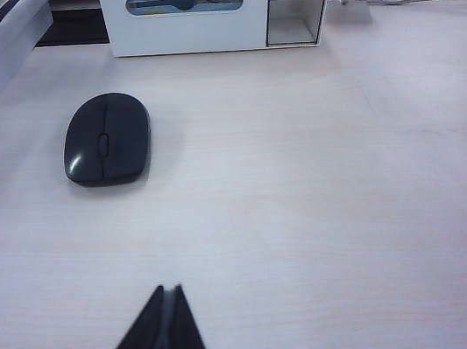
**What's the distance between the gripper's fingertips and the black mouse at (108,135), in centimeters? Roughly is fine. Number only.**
21

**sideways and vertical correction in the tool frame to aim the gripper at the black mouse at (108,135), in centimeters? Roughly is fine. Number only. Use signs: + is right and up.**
[-7, -7]

